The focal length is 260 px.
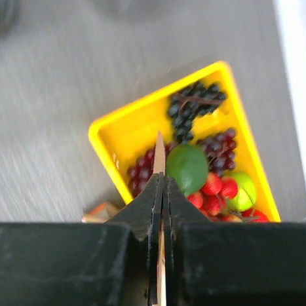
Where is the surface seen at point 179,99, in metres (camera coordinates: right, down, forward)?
(0.043, -0.088, 0.419)

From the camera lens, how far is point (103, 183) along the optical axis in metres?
0.440

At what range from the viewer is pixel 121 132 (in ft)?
1.415

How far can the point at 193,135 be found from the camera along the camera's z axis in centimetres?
46.0

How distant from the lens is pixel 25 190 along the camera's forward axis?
404 mm

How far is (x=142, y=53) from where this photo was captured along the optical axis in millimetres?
428

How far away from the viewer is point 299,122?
56.3 centimetres

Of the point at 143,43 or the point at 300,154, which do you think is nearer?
the point at 143,43

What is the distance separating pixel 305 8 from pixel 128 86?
1.258 feet

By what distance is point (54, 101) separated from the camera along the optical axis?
39.8cm

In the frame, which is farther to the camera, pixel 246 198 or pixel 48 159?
pixel 246 198

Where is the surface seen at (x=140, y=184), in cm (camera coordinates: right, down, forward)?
(-1.9, 4.9, 40.4)

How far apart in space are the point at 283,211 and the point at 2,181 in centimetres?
57.3

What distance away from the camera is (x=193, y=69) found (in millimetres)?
461

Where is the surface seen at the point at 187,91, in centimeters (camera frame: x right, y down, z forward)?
(5.7, -10.1, 41.6)

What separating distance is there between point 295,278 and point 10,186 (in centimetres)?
43.5

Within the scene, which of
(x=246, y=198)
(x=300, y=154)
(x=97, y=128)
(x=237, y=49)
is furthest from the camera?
(x=300, y=154)

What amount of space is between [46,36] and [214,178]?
1.090ft

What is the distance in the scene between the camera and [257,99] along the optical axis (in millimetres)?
515

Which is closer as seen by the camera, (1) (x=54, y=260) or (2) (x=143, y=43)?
(1) (x=54, y=260)

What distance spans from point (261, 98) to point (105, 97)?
0.319 m

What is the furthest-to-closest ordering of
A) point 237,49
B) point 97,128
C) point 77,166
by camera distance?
point 237,49 → point 77,166 → point 97,128

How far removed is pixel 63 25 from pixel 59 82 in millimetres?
83
